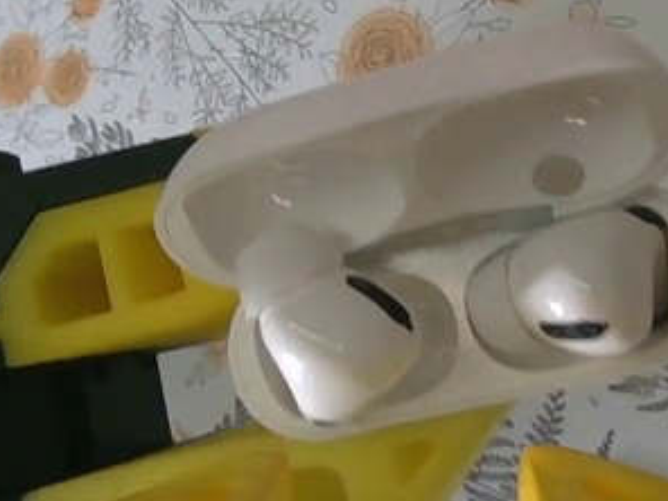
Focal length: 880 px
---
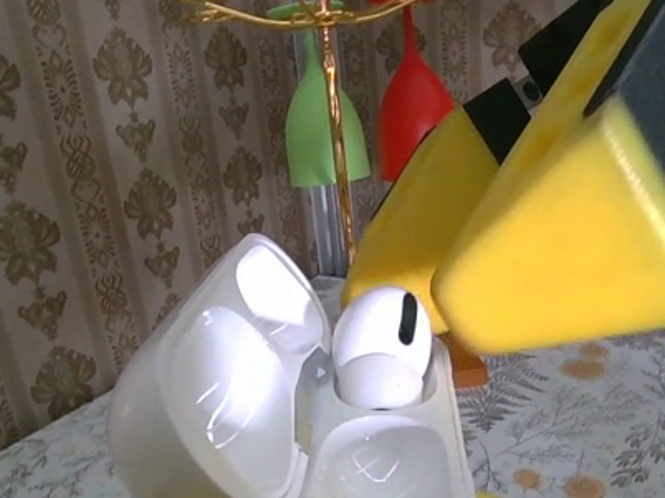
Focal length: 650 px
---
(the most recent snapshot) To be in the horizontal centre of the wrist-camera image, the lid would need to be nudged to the right.
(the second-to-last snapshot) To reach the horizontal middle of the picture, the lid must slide left.
